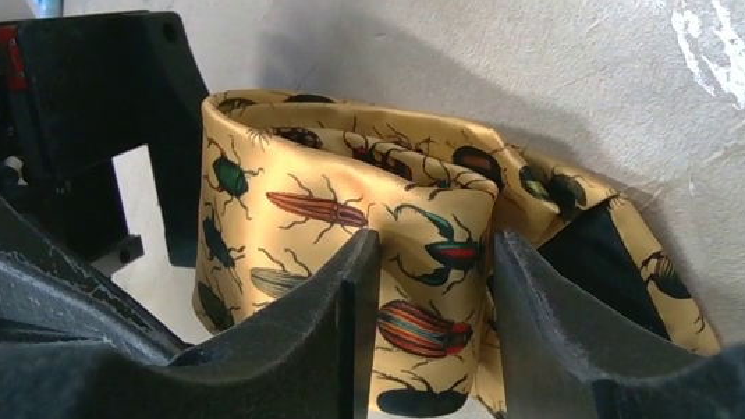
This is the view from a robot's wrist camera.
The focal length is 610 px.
Query: In the approach direction, what's the distance between the fingertips and the fabric at column 325, row 169? Report lengths in mm.
Result: 12 millimetres
Query: Give the lateral move that would center the gripper on the fabric at column 325, row 169. Report lengths in mm.
Result: Left 27 millimetres
